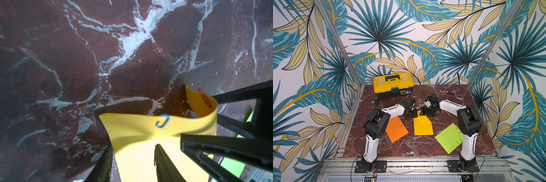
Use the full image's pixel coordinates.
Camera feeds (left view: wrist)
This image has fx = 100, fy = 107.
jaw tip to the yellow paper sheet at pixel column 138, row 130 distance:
1.5 cm
